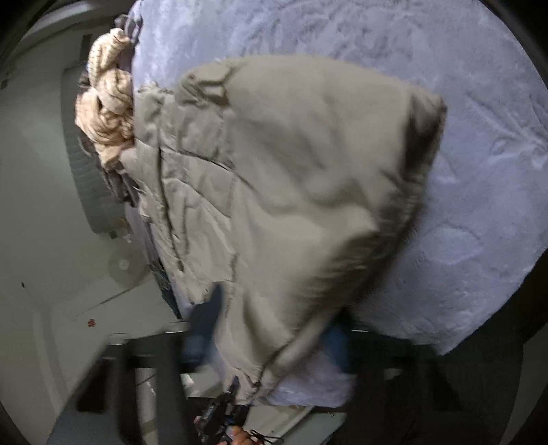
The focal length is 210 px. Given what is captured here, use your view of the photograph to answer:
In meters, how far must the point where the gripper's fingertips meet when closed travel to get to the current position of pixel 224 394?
0.319

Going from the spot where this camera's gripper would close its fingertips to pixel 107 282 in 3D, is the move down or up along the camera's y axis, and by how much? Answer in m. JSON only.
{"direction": "down", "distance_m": 0.542}

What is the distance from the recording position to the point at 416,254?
0.279 feet

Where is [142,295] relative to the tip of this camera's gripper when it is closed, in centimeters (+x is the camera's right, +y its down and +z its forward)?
(-141.5, 66.2, 183.4)

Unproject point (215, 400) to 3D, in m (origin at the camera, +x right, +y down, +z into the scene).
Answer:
(-0.096, 0.298, 0.278)

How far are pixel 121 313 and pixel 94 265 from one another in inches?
24.33

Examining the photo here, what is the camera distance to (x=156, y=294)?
2.028 meters

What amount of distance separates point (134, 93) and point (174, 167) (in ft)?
1.443

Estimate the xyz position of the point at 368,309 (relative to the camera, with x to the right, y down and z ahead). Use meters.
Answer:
(0.063, 0.050, 0.119)

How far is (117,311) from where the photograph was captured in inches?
67.67

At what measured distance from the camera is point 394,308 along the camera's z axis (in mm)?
104

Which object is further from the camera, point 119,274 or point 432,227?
point 119,274

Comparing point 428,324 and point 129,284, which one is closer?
point 428,324

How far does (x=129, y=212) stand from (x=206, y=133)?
1.694m

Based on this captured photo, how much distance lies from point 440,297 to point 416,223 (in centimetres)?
4.4

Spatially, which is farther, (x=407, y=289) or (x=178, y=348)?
(x=407, y=289)

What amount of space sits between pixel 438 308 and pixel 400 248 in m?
0.043

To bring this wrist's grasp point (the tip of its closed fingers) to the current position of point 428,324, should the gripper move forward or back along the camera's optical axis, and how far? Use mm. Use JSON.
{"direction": "back", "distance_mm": 41}

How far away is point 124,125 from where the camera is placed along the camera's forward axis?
20.83 inches

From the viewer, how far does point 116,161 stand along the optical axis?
22.34 inches

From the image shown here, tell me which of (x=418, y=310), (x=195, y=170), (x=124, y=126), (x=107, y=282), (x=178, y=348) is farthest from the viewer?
(x=107, y=282)

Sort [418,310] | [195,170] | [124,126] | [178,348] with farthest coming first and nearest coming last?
[124,126] → [195,170] → [418,310] → [178,348]

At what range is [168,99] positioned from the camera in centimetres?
20.1

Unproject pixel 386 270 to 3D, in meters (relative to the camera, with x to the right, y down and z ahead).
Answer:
(0.063, 0.020, 0.101)

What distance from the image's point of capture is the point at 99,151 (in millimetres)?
526

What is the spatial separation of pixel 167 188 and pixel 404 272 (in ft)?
0.948

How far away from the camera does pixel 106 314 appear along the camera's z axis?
1.637 metres
